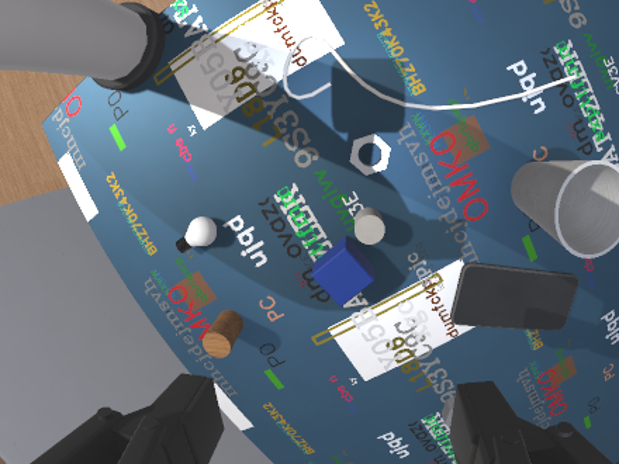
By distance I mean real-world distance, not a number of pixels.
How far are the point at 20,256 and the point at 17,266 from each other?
0.020 meters

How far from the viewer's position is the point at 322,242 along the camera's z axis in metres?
0.360

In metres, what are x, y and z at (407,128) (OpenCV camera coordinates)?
(0.086, -0.093, 0.324)

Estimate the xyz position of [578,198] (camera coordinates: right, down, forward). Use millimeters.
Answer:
(238, -29, 278)

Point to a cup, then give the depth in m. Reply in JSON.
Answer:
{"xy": [583, 203], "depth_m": 0.272}

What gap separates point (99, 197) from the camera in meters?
0.377

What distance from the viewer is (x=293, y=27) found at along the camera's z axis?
1.023 feet

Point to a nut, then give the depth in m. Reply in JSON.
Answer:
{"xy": [370, 166], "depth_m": 0.320}

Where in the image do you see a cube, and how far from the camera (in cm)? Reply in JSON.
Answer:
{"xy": [343, 272], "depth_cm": 32.3}

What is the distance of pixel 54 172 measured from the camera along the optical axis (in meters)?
1.270

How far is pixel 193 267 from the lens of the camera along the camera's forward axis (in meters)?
0.383

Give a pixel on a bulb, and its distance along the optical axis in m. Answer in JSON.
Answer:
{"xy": [197, 234], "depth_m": 0.342}

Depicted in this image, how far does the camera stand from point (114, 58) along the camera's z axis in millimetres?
277

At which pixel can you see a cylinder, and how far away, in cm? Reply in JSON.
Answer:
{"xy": [369, 227], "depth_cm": 31.7}

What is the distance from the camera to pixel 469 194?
33.2 cm

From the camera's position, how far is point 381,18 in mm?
300

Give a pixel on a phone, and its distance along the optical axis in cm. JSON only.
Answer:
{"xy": [512, 297], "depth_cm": 34.4}

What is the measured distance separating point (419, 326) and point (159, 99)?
348 mm
